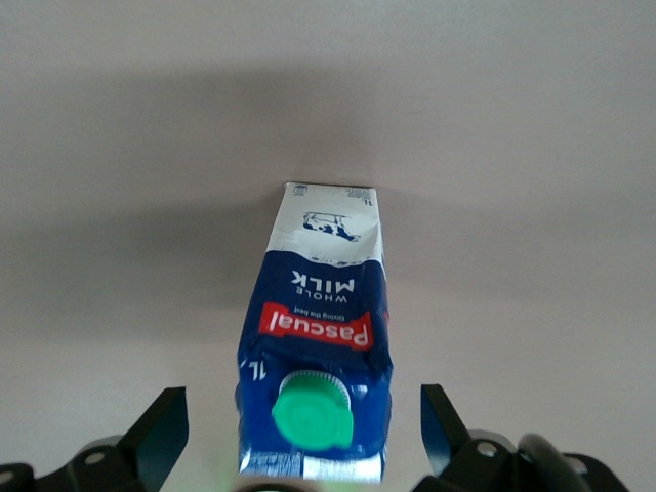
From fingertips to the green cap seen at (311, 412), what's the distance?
0.008 m

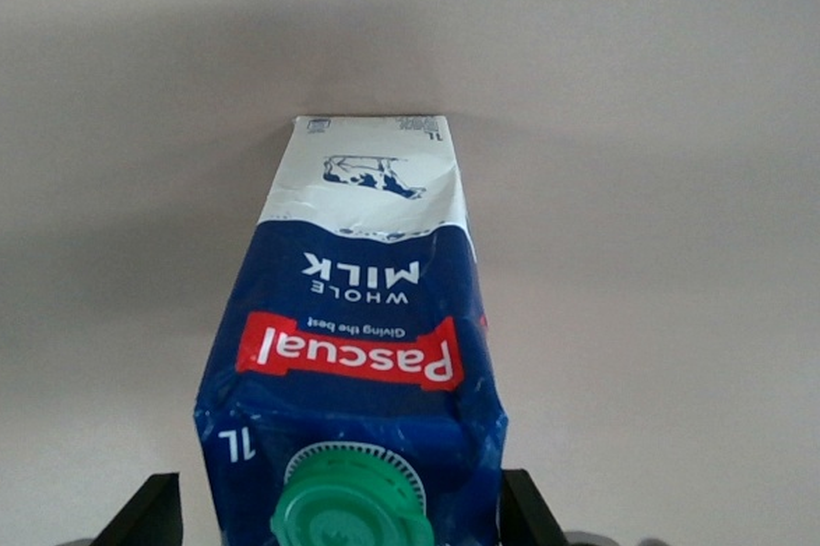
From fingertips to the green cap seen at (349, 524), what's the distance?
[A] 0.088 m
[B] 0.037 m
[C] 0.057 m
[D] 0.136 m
C

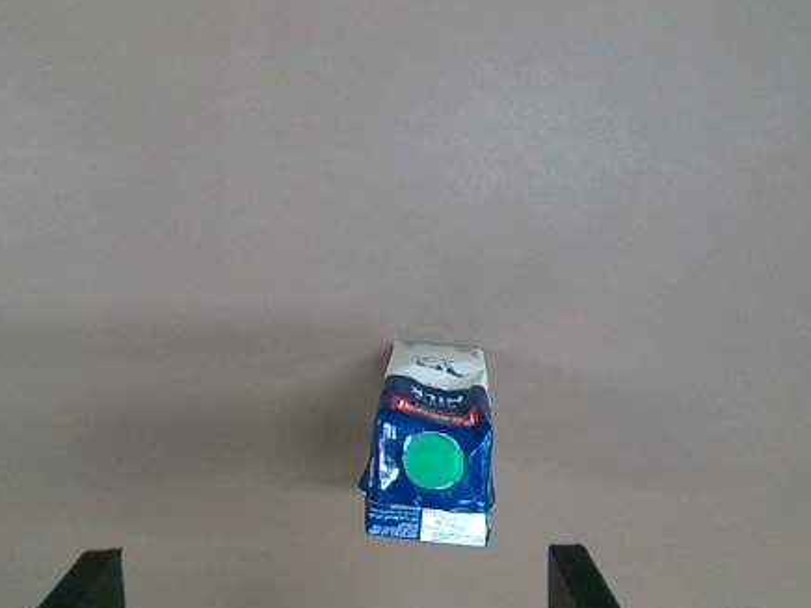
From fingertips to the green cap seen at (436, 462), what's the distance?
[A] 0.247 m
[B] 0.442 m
A

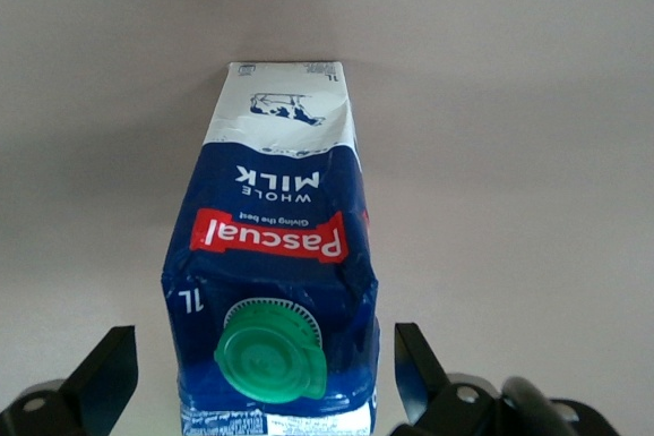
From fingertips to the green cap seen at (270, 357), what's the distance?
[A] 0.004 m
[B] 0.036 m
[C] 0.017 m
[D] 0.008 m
B

